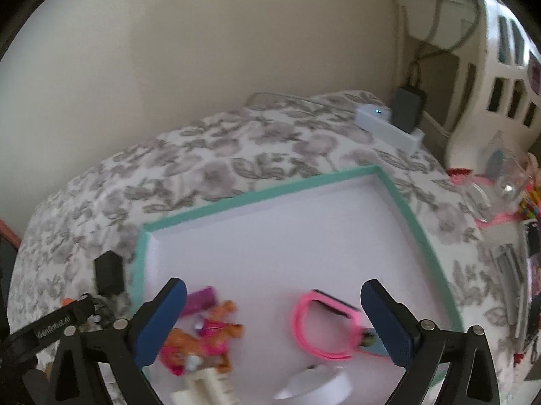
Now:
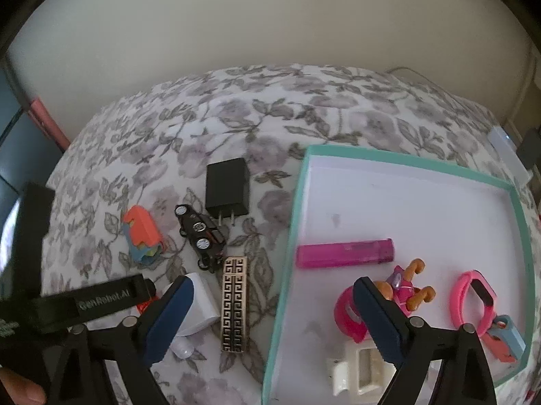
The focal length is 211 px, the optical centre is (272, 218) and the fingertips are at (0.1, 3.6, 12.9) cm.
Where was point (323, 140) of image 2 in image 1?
[162, 214]
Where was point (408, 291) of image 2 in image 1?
[211, 330]
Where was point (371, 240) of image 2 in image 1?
[195, 291]
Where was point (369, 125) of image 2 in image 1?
[205, 179]
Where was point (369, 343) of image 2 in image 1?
[193, 376]
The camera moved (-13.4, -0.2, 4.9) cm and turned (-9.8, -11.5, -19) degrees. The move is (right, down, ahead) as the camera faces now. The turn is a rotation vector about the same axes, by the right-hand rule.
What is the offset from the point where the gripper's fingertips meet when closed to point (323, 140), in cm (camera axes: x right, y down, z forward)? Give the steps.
Match in image 1: (162, 214)
Lens distortion: too large to triangulate
Depth ≈ 22.3 cm
Right of the camera ≈ 5.8 cm
Down from the camera ≈ -8.8 cm
Offset = (right, down, depth) - fingertips = (5.8, -8.8, 22.3) - (0.1, 3.6, 12.9) = (5.7, -12.4, 9.4) cm
Between the fingers? no
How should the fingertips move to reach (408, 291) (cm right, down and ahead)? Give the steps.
Match in image 1: (211, 330)
Lens distortion: too large to triangulate
Depth ≈ 12.2 cm
Right of the camera ≈ 9.8 cm
Down from the camera ≈ 5.2 cm
Offset = (right, down, depth) - fingertips = (9.8, 5.2, 12.2) - (0.1, 3.6, 12.9) = (9.7, 1.6, -0.7) cm
Between the fingers? no
